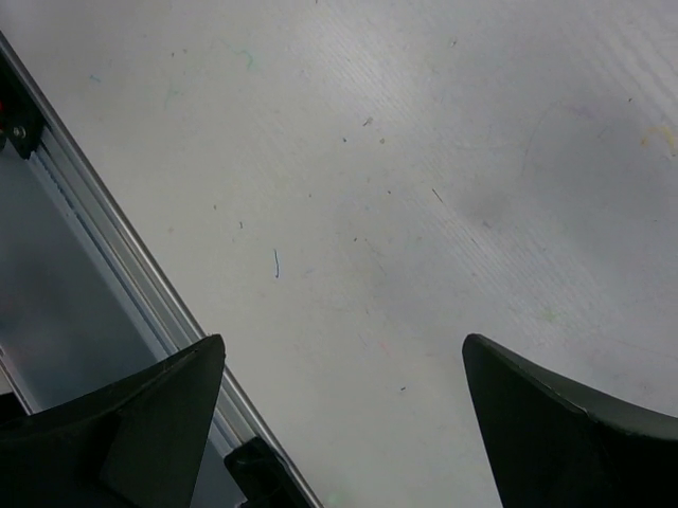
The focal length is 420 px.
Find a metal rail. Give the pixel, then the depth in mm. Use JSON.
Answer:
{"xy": [96, 212], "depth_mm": 451}

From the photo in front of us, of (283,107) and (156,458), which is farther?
(283,107)

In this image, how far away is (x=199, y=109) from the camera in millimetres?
332

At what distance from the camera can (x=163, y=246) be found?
0.413m

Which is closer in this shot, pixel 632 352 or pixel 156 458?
pixel 156 458

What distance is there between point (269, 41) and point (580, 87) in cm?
19.5

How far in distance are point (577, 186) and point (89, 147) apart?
453mm

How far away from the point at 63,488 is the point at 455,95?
0.757ft

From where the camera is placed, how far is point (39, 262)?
1.868ft

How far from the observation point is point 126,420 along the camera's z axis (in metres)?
0.082

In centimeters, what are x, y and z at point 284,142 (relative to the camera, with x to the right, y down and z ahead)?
(-4.5, -8.5, 29.8)

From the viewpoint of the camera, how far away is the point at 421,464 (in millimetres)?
318

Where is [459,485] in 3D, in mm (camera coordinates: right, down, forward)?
(82, 165, 304)

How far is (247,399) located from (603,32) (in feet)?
1.292

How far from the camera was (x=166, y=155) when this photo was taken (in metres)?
0.370

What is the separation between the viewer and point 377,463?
342 millimetres

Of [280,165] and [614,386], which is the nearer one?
[614,386]

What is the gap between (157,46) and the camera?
0.336 metres
